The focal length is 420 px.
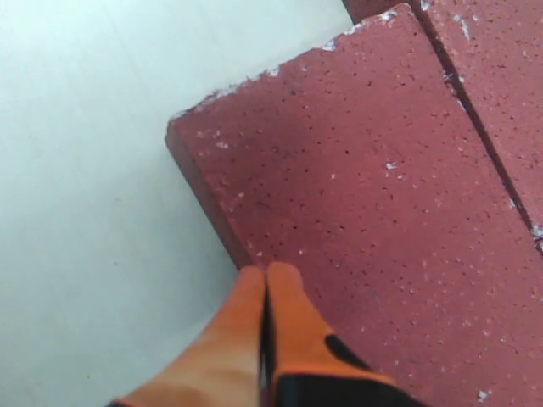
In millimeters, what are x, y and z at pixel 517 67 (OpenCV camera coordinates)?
(115, -55, 197)

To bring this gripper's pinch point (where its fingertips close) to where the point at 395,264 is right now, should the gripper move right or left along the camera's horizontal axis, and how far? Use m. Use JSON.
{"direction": "right", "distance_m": 0.052}

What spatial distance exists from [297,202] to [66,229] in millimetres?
102

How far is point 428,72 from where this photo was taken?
0.184 meters

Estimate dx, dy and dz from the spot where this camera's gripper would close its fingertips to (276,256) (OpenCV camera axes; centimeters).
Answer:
(0.3, -0.5, 3.8)

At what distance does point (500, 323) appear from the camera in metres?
0.183

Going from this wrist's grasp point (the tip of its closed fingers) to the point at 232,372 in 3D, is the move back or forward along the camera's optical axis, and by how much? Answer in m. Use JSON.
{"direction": "back", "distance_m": 0.053}

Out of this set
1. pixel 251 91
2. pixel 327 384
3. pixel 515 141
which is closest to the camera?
pixel 327 384

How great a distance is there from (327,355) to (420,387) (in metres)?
0.121

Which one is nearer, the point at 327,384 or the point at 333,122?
the point at 327,384

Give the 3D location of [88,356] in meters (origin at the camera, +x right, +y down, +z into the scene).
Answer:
(-0.078, 0.073, 0.181)

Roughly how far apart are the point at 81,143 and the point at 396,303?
15.2 cm

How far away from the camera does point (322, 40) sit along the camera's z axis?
0.742 ft

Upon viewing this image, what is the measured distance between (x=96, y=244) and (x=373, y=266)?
0.393 feet

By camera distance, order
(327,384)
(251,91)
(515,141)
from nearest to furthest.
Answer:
(327,384)
(251,91)
(515,141)

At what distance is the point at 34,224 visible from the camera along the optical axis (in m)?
0.180

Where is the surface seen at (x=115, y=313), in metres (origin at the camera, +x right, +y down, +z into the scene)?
(-0.068, 0.056, 0.185)

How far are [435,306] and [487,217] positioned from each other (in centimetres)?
4.6

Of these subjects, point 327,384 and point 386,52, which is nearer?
point 327,384

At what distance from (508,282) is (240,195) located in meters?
0.126

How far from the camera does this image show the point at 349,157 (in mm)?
170

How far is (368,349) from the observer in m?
0.165

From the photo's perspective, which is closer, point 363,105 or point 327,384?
point 327,384

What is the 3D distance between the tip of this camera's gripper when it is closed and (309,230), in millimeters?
48

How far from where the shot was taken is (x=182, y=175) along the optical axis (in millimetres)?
198

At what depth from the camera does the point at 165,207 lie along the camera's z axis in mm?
195

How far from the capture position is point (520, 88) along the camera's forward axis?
0.196 metres
